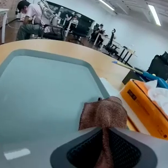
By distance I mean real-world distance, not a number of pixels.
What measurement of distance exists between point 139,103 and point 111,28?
5.40 meters

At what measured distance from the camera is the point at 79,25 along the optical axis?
3455 mm

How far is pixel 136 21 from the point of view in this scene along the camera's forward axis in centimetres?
308.2

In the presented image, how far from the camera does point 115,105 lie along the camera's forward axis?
0.391 feet

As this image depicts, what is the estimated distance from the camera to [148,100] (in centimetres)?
12.8

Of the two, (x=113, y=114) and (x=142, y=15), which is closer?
(x=113, y=114)

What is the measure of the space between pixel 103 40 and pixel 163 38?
2822mm

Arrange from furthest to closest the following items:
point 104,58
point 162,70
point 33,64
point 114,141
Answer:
point 162,70 > point 104,58 > point 33,64 > point 114,141

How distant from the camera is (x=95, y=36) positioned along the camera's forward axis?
13.016ft

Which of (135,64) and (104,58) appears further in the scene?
(135,64)

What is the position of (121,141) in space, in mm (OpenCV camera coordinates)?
(36, 61, 70)

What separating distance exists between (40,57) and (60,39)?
1699 millimetres

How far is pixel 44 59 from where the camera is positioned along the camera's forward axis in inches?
9.88

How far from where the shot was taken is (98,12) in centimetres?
402.3

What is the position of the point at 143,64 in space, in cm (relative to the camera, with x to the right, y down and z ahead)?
(261.6, -94.6, 305.2)

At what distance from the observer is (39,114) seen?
12.8cm

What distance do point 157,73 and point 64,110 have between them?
1.69 metres
